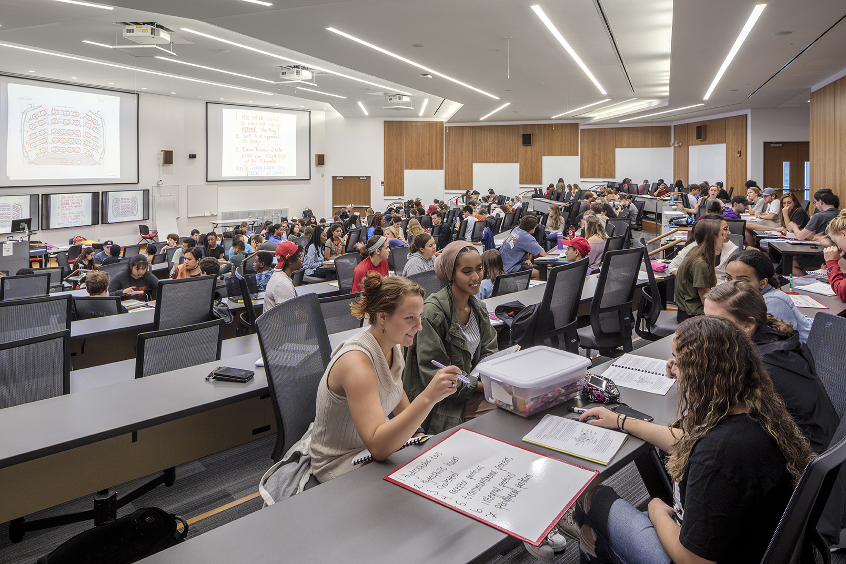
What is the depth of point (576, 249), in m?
6.64
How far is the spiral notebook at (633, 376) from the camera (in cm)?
244.7
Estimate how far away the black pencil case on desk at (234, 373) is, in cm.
271.7
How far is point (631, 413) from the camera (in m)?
2.01
